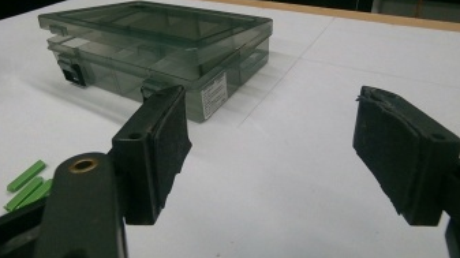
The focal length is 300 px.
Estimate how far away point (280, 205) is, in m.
0.178
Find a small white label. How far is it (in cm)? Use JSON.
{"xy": [214, 94], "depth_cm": 24.7}
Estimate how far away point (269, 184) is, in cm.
19.1
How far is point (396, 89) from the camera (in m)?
0.278
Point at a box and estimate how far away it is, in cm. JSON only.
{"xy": [133, 48], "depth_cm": 23.6}
